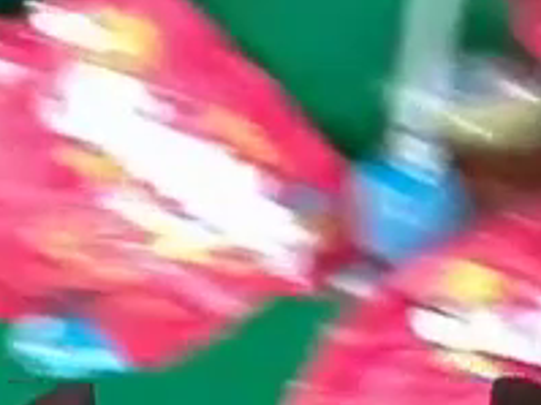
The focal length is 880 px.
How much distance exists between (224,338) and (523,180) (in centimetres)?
8.5

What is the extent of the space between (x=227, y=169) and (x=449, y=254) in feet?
0.15

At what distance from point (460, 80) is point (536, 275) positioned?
0.131ft

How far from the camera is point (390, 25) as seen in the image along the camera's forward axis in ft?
0.56

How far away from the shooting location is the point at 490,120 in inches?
6.87

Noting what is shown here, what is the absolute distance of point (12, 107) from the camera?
0.17m

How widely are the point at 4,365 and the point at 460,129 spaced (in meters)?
0.14

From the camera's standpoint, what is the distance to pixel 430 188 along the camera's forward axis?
0.556 feet

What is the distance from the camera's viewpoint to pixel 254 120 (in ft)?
0.56

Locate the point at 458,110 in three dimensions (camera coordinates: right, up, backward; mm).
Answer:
(36, 17, -174)

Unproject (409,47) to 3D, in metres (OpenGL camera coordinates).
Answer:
(0.026, 0.029, -0.173)

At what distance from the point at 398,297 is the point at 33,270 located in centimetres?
7.8

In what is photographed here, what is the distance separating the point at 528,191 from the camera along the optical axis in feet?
0.57

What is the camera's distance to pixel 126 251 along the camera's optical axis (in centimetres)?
18.3

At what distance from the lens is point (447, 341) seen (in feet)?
0.56

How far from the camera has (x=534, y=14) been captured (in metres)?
0.16

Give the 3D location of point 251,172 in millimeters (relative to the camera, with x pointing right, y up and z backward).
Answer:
(-4, 6, -174)

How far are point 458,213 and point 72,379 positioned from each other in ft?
0.39
